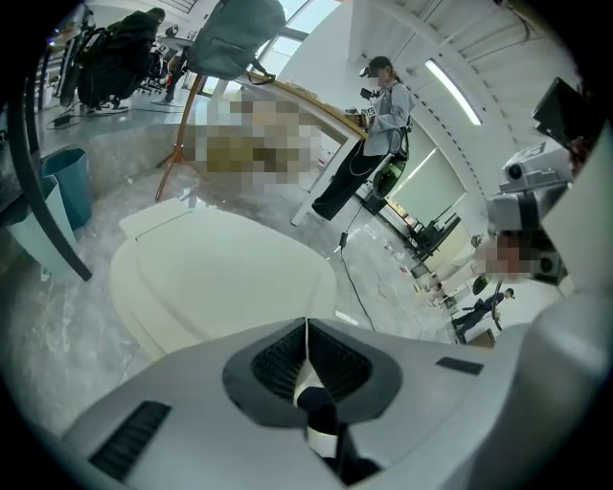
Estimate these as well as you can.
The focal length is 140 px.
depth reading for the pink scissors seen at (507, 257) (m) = No pink scissors visible
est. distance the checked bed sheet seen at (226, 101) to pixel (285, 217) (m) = No checked bed sheet visible
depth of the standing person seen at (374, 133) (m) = 0.823
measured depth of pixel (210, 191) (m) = 0.818
